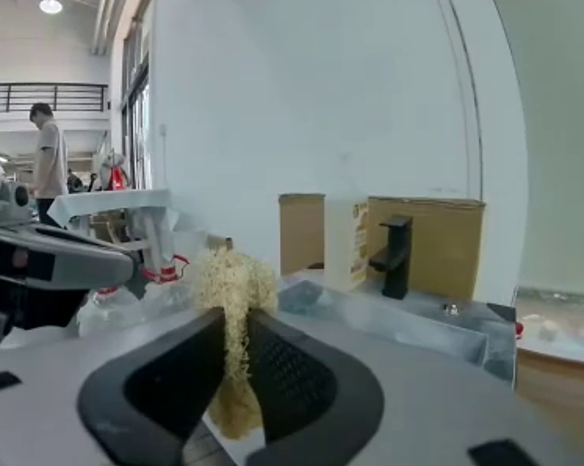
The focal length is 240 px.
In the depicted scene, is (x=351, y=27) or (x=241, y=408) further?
(x=351, y=27)

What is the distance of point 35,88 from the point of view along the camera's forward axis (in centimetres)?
259.9

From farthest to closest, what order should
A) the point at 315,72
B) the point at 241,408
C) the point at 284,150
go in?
the point at 284,150 > the point at 315,72 > the point at 241,408

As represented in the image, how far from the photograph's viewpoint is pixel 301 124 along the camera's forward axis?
74.3 cm

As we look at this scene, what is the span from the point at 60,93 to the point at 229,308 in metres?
6.581

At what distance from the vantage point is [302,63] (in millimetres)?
678

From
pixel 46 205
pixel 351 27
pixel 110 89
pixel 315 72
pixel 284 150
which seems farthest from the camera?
pixel 110 89

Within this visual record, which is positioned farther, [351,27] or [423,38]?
[351,27]

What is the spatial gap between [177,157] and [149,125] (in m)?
0.735

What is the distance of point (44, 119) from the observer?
104.0 cm

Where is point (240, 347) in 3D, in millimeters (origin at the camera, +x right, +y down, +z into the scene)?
(-22, 55, 106)

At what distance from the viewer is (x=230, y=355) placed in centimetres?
10.5

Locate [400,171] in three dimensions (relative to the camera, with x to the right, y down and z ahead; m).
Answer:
(0.277, -0.148, 0.577)

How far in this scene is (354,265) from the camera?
0.540 metres

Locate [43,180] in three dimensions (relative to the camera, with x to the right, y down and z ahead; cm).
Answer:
(-171.2, -30.5, 105.3)

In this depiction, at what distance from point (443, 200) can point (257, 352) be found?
546 mm

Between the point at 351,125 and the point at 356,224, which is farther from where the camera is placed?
the point at 351,125

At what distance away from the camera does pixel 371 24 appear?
505 millimetres

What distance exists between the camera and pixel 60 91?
3045 millimetres

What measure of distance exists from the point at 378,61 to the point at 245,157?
63.2cm

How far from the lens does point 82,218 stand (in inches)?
35.95

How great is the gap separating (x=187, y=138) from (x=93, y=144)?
5026 mm

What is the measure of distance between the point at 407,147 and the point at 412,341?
0.432 meters
